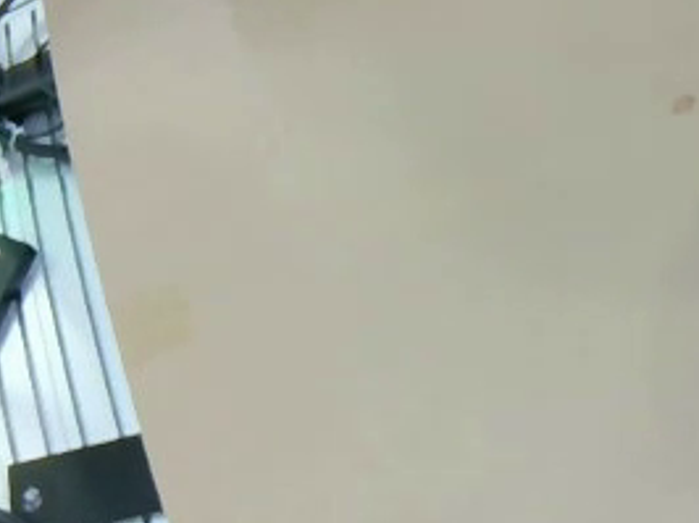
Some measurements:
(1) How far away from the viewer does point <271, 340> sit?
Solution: Point <271, 340> sits about 518 mm away.
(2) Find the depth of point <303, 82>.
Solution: 588 mm or so.
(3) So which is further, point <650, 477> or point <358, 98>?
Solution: Point <358, 98> is deeper.
